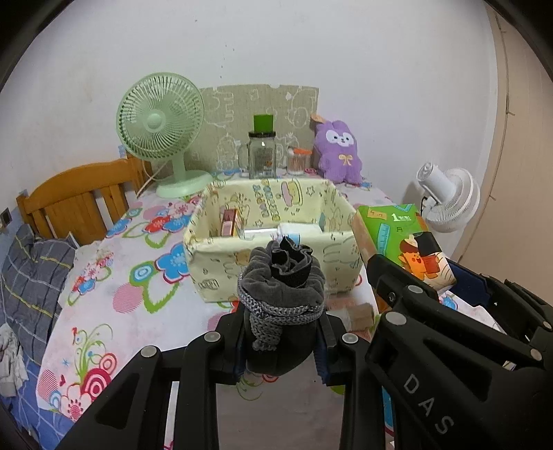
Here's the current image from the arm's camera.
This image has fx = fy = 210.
Q1. Can you see whether the yellow fabric basket at (222, 268) or the purple plush rabbit at (339, 152) is farther from the camera?
A1. the purple plush rabbit

Q2. How far off is the yellow fabric basket at (222, 268) from the purple plush rabbit at (339, 152), in cm? A rough figure will do.
A2. approximately 50 cm

Q3. I'm trying to figure out if the green fan at (161, 132) or the surface at (453, 239) is closer to the camera. Which?
A3. the green fan at (161, 132)

Q4. What distance separates the cotton-swab cup at (299, 161) from the camera, in cm? A rough figure will do.
A4. approximately 60 cm

Q5. Depth to the surface at (119, 316), please. Report lengths in cm. A rough figure will do.
A5. approximately 22 cm

Q6. Can you estimate how far the surface at (413, 81) is from the green fan at (161, 132), in cm? A rough figure will do.
A6. approximately 86 cm

Q7. How much distance separates the camera from the surface at (430, 270), in cm? A rough figure will do.
A7. approximately 10 cm

